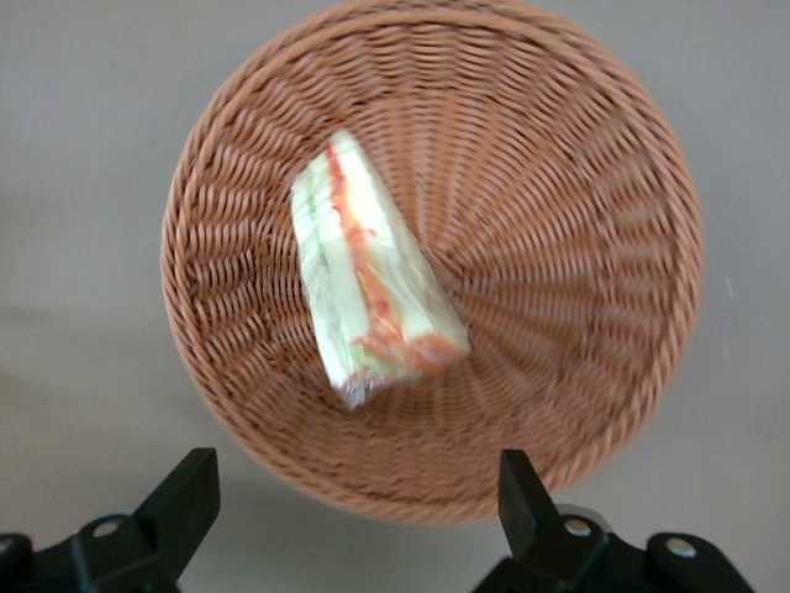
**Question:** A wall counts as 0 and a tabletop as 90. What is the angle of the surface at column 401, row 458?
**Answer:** About 29 degrees.

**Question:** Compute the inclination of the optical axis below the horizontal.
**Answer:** About 77 degrees.

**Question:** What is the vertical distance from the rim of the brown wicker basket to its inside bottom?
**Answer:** About 0.050 m.

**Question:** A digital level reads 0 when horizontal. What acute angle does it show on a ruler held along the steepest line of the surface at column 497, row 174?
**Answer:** About 3 degrees.

